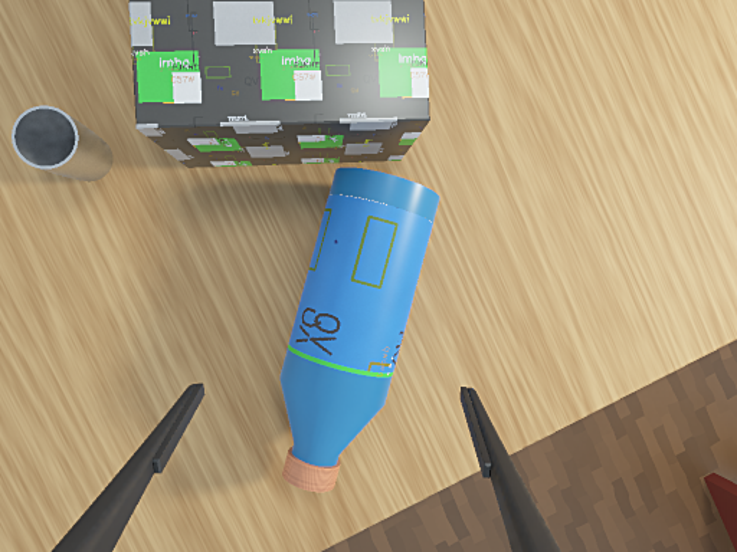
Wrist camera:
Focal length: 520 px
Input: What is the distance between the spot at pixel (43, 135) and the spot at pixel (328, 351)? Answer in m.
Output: 0.191
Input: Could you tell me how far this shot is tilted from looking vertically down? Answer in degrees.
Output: 5
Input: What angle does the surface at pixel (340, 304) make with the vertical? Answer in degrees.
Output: 71
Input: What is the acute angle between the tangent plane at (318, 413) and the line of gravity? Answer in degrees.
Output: 60
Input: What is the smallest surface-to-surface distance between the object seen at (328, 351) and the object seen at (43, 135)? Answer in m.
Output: 0.126
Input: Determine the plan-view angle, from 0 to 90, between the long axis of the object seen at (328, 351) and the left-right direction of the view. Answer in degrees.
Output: 75
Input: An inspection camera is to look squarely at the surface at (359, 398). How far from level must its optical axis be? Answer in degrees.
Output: 66
